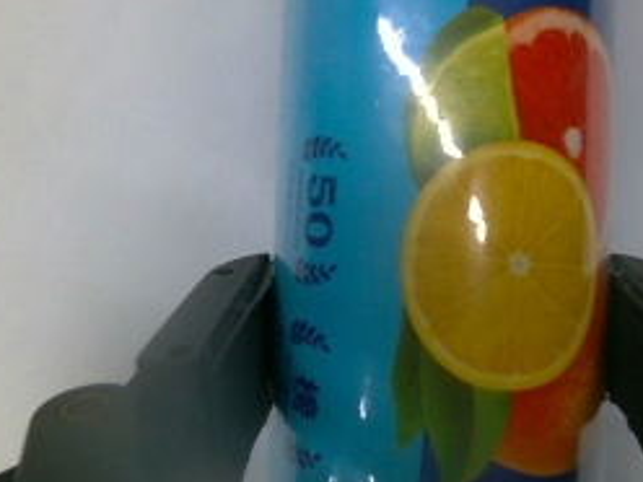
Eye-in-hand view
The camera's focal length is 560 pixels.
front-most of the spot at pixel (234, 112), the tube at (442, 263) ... The tube at (442, 263).
